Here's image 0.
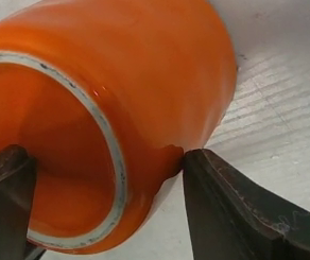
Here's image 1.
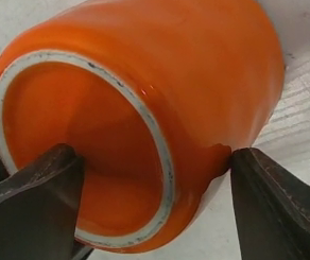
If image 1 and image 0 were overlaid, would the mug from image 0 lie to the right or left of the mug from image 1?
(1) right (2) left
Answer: (2) left
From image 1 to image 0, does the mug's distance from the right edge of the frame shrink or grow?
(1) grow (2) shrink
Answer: (1) grow
